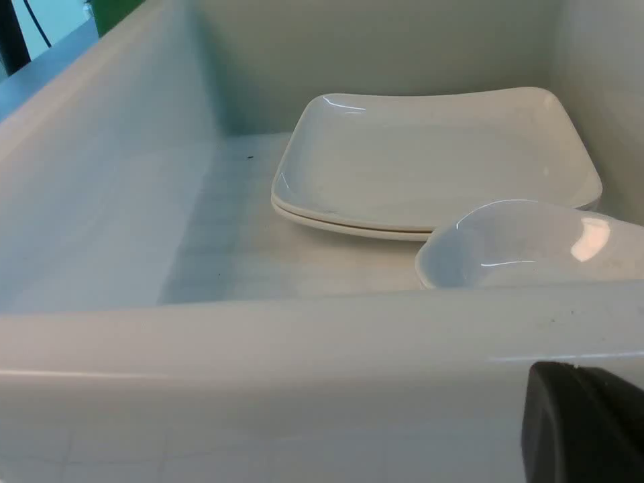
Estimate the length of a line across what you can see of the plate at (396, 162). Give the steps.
True size ≈ 22.9 cm
Opposite edges: (280, 166), (588, 156)
Size in pixels = sqrt((588 - 280)^2 + (166 - 156)^2) = 308 px
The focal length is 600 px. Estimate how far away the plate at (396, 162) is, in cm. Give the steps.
Distance from the camera = focal length * true size / size in pixels = 600 * 22.9 / 308 = 44.6 cm
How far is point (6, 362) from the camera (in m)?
0.143
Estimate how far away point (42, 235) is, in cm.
27.0
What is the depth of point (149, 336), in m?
0.148
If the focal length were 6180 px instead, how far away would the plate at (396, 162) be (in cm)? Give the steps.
Distance from the camera = focal length * true size / size in pixels = 6180 * 22.9 / 308 = 459.5 cm
